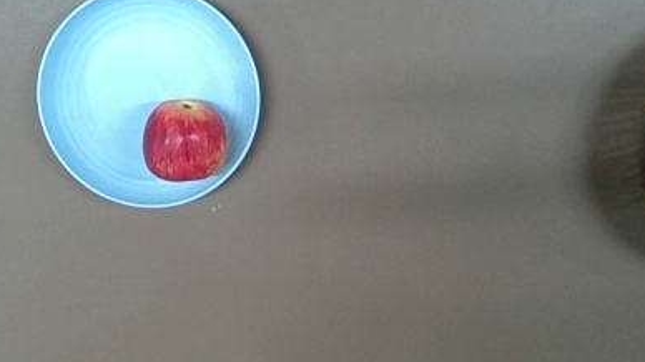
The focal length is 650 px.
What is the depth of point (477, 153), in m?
0.596
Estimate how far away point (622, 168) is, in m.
0.595
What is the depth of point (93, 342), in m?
0.651
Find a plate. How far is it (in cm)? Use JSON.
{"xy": [113, 65], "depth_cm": 58.5}
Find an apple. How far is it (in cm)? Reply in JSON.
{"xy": [188, 140], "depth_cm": 53.7}
